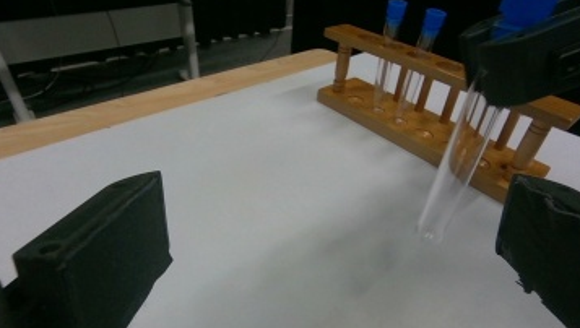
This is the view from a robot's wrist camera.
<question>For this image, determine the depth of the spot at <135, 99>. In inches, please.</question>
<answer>17.6 inches</answer>
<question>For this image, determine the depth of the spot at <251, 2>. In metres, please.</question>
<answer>2.319 metres</answer>
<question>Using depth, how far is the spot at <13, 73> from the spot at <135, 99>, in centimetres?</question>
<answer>178.5 centimetres</answer>
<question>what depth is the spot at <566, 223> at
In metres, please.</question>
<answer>0.068 metres</answer>
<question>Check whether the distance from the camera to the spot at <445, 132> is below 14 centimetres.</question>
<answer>nope</answer>
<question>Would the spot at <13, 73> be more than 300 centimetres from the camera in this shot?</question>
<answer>nope</answer>
